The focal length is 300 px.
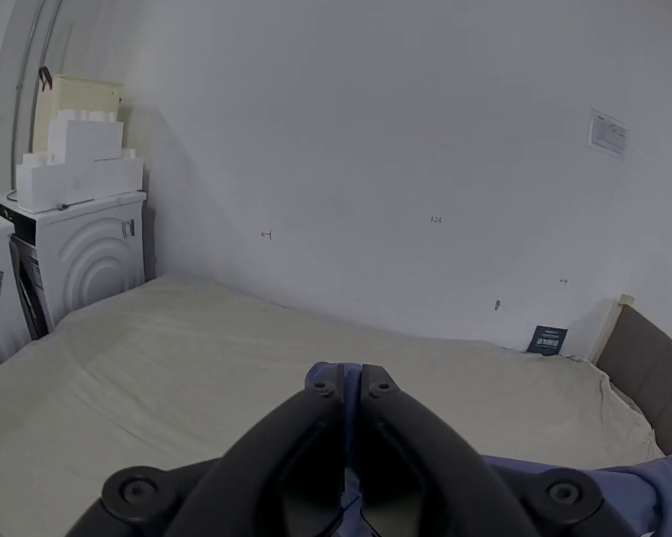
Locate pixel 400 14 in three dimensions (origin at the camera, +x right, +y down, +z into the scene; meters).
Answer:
(0.230, -0.940, 0.834)

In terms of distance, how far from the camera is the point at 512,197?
97.7cm

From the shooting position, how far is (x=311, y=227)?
1.173 metres

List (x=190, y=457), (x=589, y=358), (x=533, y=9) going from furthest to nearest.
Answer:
(x=589, y=358), (x=533, y=9), (x=190, y=457)

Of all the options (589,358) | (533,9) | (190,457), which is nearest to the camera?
(190,457)

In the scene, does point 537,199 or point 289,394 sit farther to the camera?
point 537,199

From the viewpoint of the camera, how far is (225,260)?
130.5cm

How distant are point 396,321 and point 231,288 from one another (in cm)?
74.6

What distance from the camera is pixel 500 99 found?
0.869m

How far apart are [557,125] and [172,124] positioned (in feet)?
5.379

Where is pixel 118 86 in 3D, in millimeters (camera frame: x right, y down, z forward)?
(-1021, -797, 978)

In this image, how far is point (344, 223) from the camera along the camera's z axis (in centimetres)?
114.2

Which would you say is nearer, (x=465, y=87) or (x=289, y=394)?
(x=289, y=394)

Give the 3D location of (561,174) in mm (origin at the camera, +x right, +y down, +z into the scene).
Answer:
(860, -340, 902)

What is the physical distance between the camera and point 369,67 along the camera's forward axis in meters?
0.933

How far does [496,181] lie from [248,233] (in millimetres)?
1007

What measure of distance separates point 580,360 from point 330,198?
51.29 inches

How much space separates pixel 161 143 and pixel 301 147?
0.721 m

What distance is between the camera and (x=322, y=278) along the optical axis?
1.229 m

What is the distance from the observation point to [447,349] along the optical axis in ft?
3.574

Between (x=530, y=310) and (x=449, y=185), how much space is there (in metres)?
0.635

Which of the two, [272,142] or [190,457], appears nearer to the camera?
[190,457]

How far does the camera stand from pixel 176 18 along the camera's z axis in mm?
985
